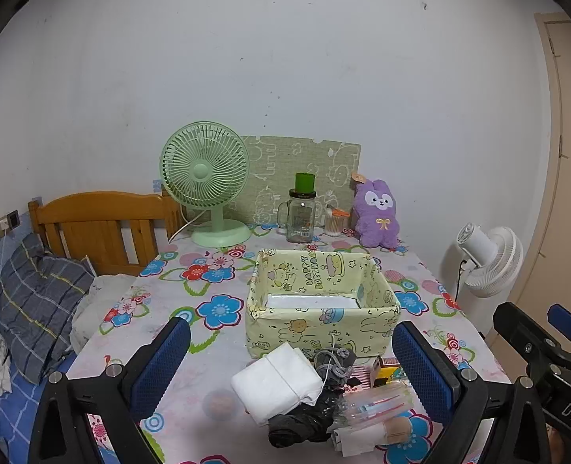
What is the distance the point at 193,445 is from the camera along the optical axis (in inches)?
6.81

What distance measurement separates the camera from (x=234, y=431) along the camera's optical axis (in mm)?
200

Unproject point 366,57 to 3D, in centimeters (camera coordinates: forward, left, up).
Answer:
(59.4, -25.1, 56.2)

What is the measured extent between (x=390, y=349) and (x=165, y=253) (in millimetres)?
559

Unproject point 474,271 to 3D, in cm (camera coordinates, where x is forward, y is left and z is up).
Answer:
(68.3, -69.4, -13.0)

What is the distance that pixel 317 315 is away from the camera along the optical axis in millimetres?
266

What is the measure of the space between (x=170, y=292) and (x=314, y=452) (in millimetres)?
382

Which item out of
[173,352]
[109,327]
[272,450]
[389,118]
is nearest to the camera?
[173,352]

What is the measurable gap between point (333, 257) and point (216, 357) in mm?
248

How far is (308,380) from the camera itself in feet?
0.73

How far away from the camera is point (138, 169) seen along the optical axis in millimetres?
715

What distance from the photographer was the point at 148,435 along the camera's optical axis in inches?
6.66

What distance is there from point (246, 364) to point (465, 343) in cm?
37.6

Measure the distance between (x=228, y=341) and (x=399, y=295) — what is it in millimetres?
348

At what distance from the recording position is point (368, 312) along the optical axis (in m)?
0.27

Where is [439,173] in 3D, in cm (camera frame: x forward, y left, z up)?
(73.1, -54.8, 22.0)

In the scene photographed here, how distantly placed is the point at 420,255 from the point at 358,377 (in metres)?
0.73

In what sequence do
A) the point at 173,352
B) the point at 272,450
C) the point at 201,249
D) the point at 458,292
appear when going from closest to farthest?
the point at 173,352 → the point at 272,450 → the point at 201,249 → the point at 458,292

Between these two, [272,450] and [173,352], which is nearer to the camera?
[173,352]

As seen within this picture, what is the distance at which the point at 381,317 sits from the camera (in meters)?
0.27

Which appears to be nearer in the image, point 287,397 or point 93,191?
point 287,397

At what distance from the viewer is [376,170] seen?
2.417 ft

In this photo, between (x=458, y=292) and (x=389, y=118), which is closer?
(x=389, y=118)
